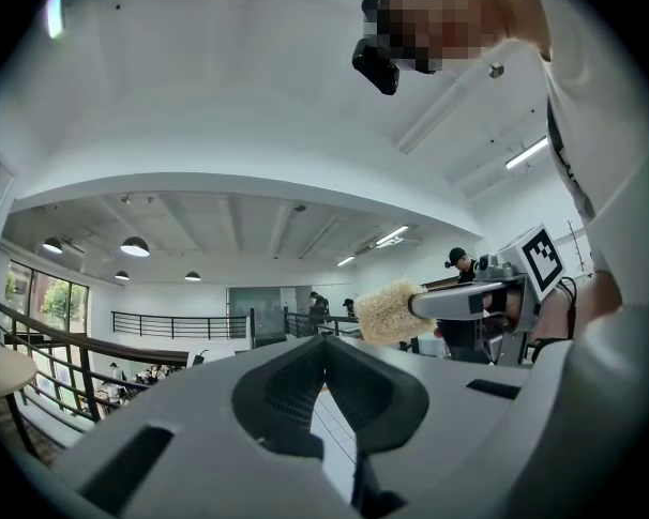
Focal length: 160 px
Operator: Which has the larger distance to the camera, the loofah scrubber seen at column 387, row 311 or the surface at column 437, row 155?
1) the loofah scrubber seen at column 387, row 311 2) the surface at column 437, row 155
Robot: 2) the surface at column 437, row 155
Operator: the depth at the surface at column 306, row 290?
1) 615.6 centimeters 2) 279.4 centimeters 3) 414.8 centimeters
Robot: 1) 615.6 centimeters
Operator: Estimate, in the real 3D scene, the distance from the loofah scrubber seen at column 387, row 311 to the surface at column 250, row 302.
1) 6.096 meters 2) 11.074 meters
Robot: 1) 6.096 meters
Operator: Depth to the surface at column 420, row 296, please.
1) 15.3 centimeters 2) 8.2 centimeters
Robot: 1) 15.3 centimeters
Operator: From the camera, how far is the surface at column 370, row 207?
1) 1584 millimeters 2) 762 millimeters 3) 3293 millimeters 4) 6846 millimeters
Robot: 1) 1584 millimeters
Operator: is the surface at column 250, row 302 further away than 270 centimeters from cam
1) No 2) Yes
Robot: 2) Yes
